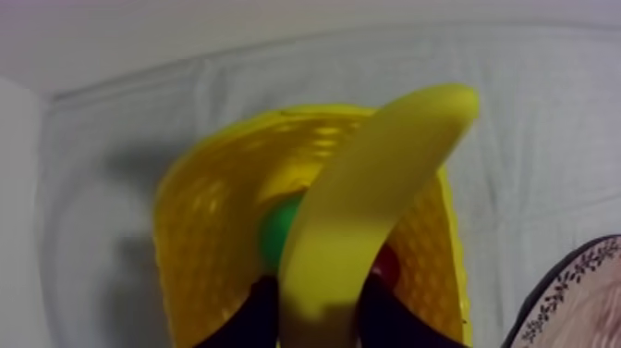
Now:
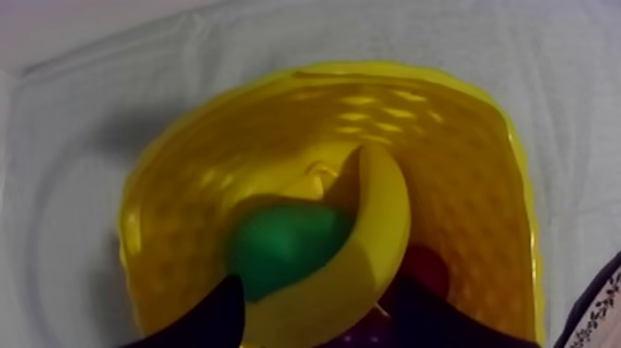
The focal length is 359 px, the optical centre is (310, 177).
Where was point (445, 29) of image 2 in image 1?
[406, 72]
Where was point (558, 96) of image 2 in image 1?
[503, 123]
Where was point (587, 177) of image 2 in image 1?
[531, 189]
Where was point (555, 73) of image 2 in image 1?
[502, 103]
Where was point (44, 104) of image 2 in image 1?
[73, 127]
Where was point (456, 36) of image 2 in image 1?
[414, 77]
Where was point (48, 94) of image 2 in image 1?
[77, 119]
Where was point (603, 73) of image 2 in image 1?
[548, 100]
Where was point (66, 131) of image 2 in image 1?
[94, 151]
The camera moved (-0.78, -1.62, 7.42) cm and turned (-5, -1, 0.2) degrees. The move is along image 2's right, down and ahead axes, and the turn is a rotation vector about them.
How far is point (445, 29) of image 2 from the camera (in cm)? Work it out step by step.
In image 1: (406, 72)
Lens distortion: too large to triangulate
Depth by eye ≈ 26.7 cm
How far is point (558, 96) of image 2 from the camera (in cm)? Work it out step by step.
In image 1: (503, 123)
Lens distortion: too large to triangulate
Depth by eye ≈ 25.7 cm
